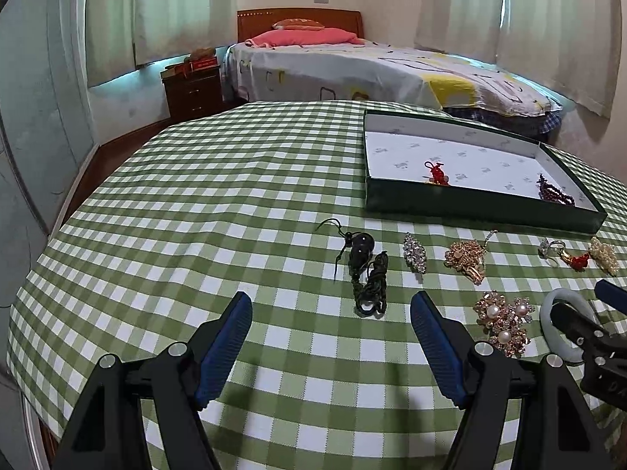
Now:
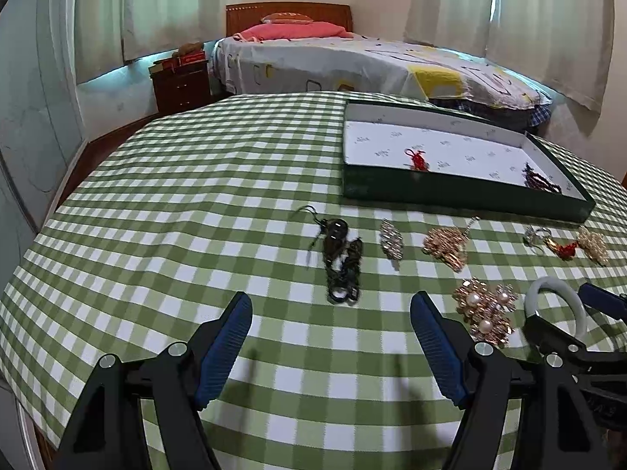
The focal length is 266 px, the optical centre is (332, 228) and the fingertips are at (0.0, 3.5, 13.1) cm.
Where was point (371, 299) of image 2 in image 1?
[396, 312]
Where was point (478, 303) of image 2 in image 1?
[497, 315]
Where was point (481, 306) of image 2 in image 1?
[500, 318]
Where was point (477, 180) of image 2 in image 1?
[494, 193]
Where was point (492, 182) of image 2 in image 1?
[509, 196]
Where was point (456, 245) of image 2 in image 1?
[476, 258]
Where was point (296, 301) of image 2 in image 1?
[324, 313]
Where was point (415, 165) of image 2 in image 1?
[434, 178]
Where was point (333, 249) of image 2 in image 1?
[359, 262]
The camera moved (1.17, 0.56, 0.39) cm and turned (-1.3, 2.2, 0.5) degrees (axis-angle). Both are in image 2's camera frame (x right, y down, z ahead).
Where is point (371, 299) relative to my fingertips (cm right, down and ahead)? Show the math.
Same point in image 1: (396, 312)
Lens distortion: too large to triangulate
Depth ≈ 16.2 cm
Right of the camera ≈ 2.4 cm
Down from the camera ≈ 4.5 cm
Offset = (right, down, depth) − fingertips = (2.4, 4.5, 16.2) − (0.0, 3.5, 13.1) = (2.4, 1.0, 3.1) cm
Would the fingertips close on that exact spot? no
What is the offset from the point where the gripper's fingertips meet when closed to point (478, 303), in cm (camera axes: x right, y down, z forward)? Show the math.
Same point in image 1: (497, 315)
Lens distortion: too large to triangulate
Depth ≈ 14.7 cm
Right of the camera ≈ 9.3 cm
Down from the camera ≈ 4.8 cm
Offset = (right, down, depth) − fingertips = (9.3, 4.8, 14.7) − (0.0, 3.5, 13.1) = (9.3, 1.3, 1.6) cm
Would the fingertips close on that exact spot? no
